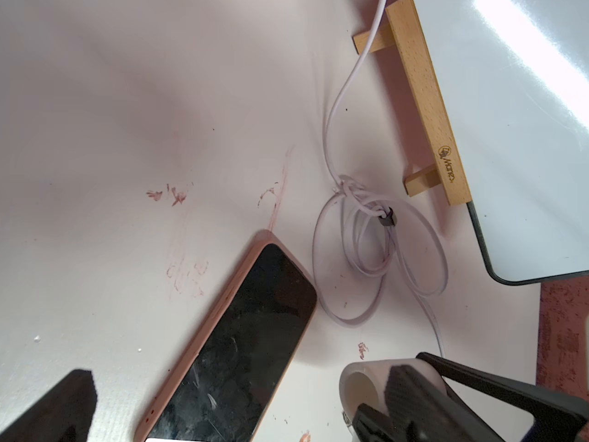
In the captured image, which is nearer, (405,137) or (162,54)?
(162,54)

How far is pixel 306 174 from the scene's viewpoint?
0.27 metres

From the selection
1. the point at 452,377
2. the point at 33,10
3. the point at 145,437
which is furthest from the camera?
the point at 452,377

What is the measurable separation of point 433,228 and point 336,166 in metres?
0.18

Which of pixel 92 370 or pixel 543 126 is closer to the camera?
pixel 92 370

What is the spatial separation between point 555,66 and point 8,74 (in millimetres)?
395

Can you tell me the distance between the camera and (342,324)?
301 millimetres

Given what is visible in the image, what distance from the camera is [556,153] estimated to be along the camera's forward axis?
32.8cm

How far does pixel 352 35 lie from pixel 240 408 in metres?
0.33

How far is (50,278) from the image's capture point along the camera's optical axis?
14.0 cm

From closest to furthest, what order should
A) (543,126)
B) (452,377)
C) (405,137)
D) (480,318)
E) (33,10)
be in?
(33,10) < (452,377) < (543,126) < (405,137) < (480,318)

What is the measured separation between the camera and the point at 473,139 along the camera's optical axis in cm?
33.4

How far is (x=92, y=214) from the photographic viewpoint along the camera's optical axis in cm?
15.4

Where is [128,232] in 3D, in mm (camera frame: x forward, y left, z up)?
(168, 97, -6)

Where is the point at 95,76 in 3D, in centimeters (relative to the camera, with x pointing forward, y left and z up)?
(15.5, 11.2, 7.6)

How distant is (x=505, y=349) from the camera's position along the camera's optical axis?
0.59 metres

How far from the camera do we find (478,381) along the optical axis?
0.22m

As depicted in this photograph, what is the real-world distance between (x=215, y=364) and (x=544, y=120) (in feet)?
1.12

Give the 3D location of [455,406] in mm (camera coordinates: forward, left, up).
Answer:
(84, -37, -42)

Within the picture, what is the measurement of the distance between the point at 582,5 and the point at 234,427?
39.1cm

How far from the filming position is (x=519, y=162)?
0.34 metres

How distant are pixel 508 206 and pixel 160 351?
0.36 m

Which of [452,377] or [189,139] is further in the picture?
[452,377]
